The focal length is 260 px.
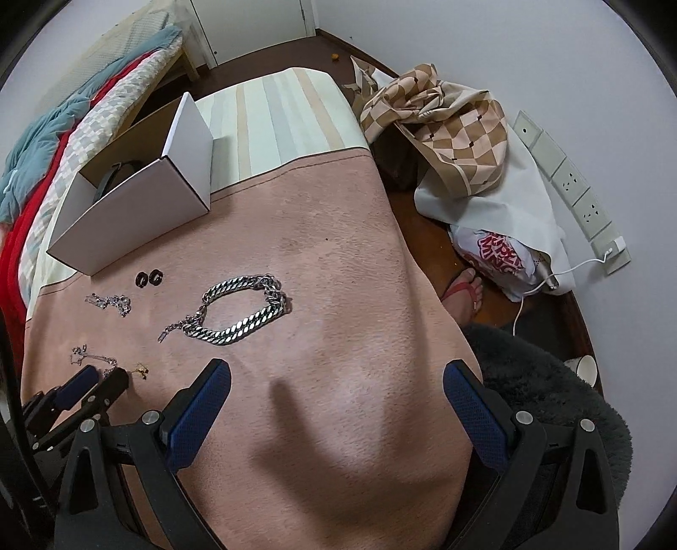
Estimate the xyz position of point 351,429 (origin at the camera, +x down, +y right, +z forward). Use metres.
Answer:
(0.078, 0.008, 0.129)

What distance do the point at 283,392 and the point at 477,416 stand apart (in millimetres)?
105

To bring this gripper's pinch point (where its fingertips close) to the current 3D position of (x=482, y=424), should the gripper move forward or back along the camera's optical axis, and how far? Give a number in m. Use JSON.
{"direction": "back", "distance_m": 0.060}

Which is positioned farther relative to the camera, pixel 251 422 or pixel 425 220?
pixel 425 220

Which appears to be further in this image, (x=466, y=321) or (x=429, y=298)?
(x=466, y=321)

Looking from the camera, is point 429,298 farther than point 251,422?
Yes

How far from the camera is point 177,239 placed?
18.8 cm

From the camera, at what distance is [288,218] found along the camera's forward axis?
182 millimetres

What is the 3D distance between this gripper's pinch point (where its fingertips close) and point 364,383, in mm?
25

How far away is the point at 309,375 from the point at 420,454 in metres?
0.081

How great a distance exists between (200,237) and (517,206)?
1.893ft

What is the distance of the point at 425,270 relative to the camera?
2.025 ft

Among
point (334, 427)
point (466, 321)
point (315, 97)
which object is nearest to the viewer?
point (334, 427)

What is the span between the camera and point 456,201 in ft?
1.767

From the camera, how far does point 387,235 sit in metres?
0.172

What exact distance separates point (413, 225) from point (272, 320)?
1.936 ft

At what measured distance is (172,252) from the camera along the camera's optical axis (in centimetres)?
18.4

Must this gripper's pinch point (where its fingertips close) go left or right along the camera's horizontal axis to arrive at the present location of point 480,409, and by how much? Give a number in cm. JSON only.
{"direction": "right", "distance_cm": 4.8}

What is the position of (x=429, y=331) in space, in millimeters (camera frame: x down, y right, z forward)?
(30, 62, 167)

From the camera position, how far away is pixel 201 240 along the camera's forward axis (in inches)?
7.27

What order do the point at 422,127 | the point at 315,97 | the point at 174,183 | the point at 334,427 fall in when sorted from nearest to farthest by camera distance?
the point at 334,427
the point at 174,183
the point at 315,97
the point at 422,127

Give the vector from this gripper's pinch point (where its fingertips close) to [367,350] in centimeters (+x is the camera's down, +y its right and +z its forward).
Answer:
(-0.1, 1.7, 1.7)

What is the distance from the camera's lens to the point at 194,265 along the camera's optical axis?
0.582 ft

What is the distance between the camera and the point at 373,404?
0.439ft

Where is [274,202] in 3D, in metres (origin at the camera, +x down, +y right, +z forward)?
(-0.065, -0.048, 0.189)

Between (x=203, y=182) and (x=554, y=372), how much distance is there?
1.007 ft

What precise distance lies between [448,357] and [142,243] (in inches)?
10.73
